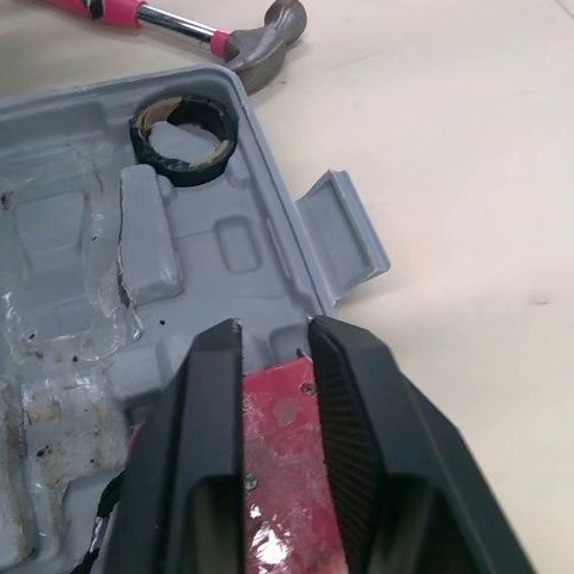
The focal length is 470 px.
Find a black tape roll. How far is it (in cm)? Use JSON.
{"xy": [183, 135], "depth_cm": 19.9}
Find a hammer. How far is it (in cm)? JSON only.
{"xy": [256, 54], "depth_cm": 21.6}
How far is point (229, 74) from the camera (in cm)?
19.8
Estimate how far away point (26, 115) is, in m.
0.19
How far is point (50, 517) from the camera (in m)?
0.13
